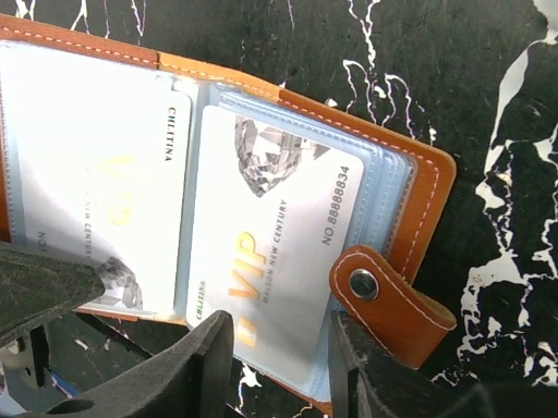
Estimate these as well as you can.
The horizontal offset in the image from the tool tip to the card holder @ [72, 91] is six centimetres left.
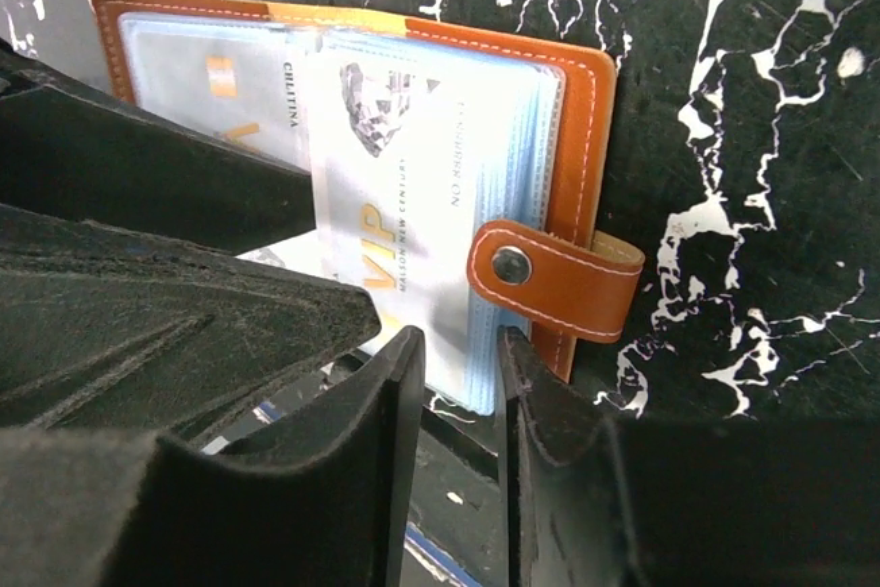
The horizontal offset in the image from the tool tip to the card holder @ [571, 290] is three centimetres right.
